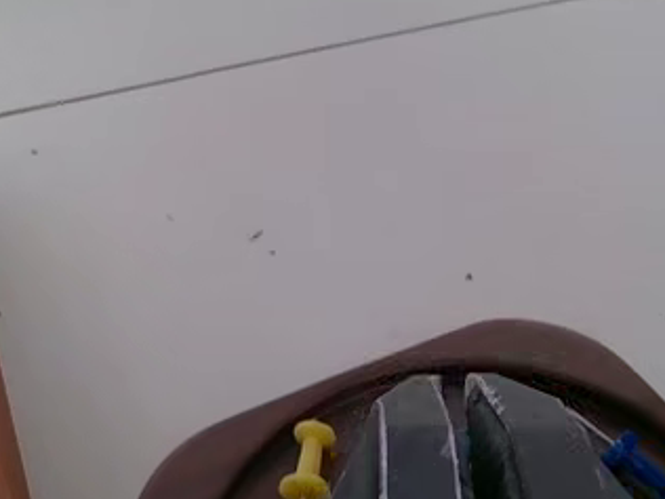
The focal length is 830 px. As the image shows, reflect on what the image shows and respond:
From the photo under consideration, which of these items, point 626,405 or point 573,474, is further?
point 626,405

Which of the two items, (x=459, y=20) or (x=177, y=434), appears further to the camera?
(x=459, y=20)

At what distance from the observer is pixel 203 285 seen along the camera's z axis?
18.5 cm

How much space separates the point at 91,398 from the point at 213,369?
24 mm

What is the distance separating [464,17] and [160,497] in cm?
20.7

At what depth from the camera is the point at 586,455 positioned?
7.2cm

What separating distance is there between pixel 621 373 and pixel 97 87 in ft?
0.57

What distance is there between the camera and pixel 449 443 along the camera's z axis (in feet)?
0.25

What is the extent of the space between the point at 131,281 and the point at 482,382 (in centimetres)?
11.6

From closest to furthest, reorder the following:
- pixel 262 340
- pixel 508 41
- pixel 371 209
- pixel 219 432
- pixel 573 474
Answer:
1. pixel 573 474
2. pixel 219 432
3. pixel 262 340
4. pixel 371 209
5. pixel 508 41

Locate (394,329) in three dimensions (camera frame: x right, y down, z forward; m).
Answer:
(0.013, 0.017, 0.175)

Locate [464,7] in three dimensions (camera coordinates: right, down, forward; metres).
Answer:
(0.044, -0.081, 0.291)

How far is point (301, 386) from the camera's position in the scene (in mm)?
163

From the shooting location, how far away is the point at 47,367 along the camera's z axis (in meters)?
0.17

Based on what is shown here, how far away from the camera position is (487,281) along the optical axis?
186 mm

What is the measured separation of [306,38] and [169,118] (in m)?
0.06

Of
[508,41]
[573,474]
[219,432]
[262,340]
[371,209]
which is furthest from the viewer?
[508,41]

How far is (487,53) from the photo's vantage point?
265mm

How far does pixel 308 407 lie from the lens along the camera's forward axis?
0.14 metres

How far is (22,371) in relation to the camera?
0.536 feet

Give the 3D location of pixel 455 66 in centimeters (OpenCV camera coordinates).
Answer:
(3.7, -5.5, 25.9)

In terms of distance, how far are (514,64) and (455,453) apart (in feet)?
0.67
